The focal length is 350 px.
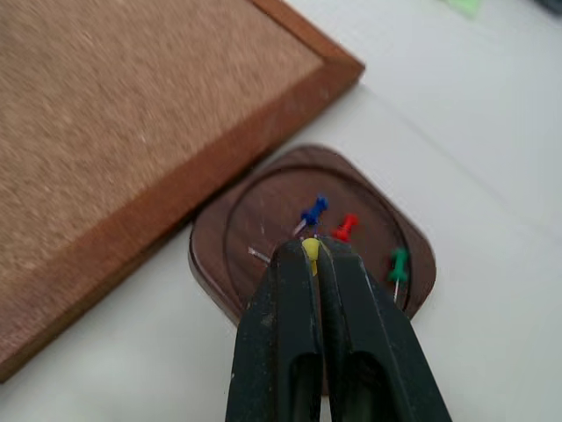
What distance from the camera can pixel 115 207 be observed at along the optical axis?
12.7 centimetres

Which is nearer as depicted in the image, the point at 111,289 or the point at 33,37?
the point at 111,289

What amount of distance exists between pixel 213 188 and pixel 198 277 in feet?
0.118

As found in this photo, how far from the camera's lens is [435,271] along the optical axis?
0.158 meters

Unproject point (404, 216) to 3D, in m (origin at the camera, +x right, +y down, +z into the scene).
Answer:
(0.062, 0.002, 0.168)

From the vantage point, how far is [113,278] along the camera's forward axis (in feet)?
0.390

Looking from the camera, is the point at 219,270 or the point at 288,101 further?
the point at 288,101

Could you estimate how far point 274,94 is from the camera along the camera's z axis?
0.586 ft

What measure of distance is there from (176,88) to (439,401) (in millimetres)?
157

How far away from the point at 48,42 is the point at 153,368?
0.485 feet

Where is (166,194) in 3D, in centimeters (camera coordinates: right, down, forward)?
(-4.2, -0.7, 13.4)

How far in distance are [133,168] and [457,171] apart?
18.5 centimetres

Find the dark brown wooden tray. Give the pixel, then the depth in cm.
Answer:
[414,265], 15.6 cm

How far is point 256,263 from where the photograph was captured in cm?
13.6

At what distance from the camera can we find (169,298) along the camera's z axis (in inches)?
5.15

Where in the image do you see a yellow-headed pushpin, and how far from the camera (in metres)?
[309, 248], 0.092 metres

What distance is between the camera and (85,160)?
134mm

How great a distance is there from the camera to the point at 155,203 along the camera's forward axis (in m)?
0.131

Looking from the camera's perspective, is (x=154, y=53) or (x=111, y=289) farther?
(x=154, y=53)
